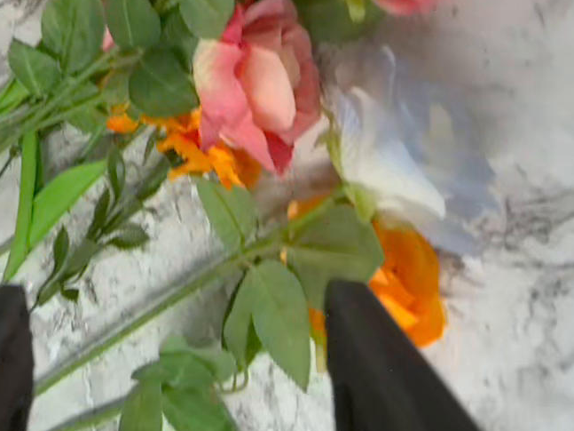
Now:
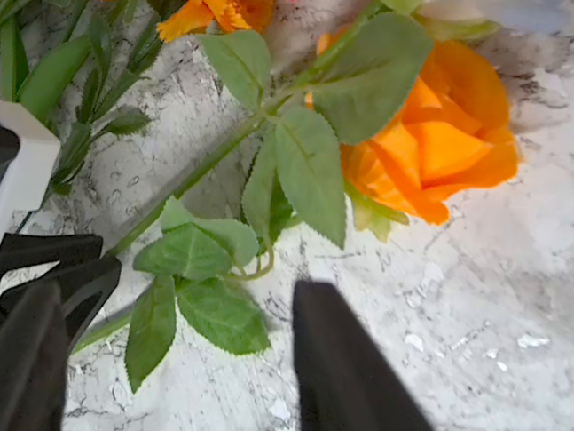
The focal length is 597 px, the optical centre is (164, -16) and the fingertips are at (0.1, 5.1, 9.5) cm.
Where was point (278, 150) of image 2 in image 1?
[254, 293]
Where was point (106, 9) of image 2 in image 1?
[120, 139]
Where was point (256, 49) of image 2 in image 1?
[244, 203]
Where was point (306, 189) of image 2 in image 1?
[277, 334]
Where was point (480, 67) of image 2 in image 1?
[421, 246]
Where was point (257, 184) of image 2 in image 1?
[237, 317]
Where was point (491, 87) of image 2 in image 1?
[428, 262]
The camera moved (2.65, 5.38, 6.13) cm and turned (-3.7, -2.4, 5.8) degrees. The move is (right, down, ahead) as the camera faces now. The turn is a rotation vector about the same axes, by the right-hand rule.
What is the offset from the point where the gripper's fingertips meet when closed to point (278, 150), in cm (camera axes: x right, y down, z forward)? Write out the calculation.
Same point in image 1: (254, 293)
Lens distortion: small, but non-square pixels can throw off triangulation
Depth by eye ~ 20.7 cm
Right of the camera ~ 4.0 cm
Down from the camera ~ 5.4 cm
Offset = (right, down, depth) - fingertips = (4.0, 5.4, 20.7) - (0.1, 5.1, 9.5) = (3.9, 0.3, 11.2) cm
Is that point where the fingertips would close? no
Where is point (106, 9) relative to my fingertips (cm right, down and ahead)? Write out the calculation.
Same point in image 1: (120, 139)
Lens distortion: small, but non-square pixels can throw off triangulation
Depth by eye ~ 31.2 cm
Right of the camera = (x - centre x) * depth / focal length = (106 - 164) * 31.2 / 597 = -3.0 cm
Down from the camera = (y - centre y) * depth / focal length = (9 - (-16)) * 31.2 / 597 = 1.3 cm
Offset = (right, down, depth) - fingertips = (-3.0, 1.3, 31.2) - (0.1, 5.1, 9.5) = (-3.1, -3.8, 21.7) cm
Is that point where the fingertips would close? no
